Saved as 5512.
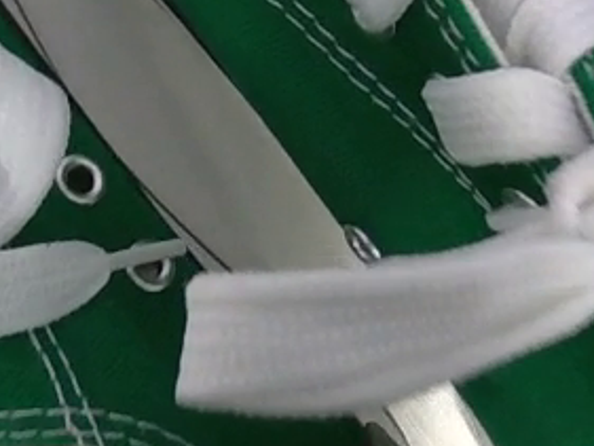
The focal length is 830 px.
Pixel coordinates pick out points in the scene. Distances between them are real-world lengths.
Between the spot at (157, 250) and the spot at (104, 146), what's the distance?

0.7 in

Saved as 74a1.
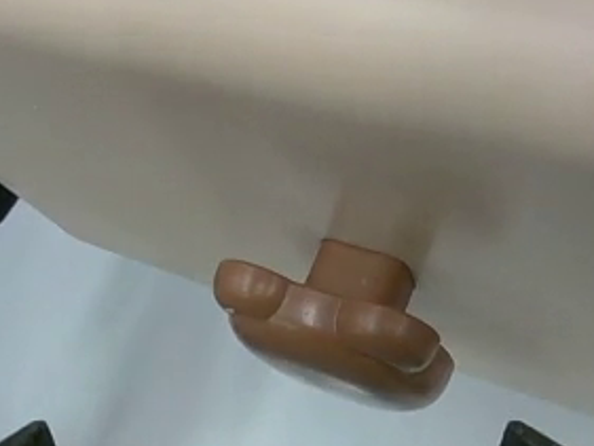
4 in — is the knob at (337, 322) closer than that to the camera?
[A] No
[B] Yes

A

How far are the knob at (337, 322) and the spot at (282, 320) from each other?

0.5 in

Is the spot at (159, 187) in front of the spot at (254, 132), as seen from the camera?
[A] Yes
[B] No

B

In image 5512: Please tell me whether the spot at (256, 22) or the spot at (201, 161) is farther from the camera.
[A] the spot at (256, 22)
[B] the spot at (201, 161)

B

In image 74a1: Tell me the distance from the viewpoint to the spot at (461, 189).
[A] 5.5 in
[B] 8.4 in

A

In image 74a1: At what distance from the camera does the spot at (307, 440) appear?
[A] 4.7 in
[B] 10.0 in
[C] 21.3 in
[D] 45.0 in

C

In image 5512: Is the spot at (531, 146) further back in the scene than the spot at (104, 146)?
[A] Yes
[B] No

B

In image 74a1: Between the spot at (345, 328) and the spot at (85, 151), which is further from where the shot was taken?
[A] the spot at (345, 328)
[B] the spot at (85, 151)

B

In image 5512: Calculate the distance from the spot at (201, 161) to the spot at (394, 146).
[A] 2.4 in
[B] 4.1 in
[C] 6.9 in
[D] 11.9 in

A

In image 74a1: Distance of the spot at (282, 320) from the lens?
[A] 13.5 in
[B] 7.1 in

B

